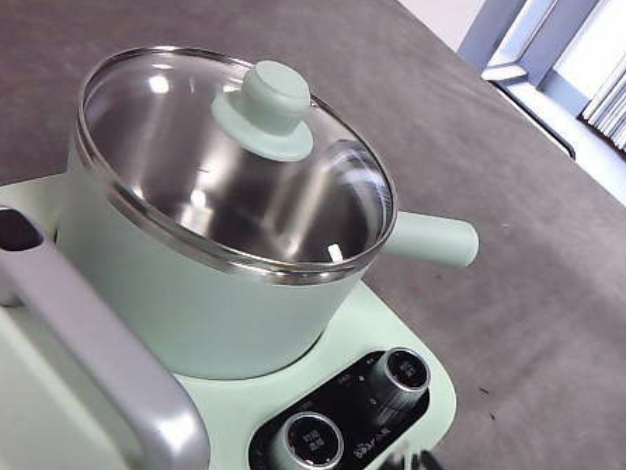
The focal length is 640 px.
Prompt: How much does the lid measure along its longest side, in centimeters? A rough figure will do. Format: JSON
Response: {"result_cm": 15}

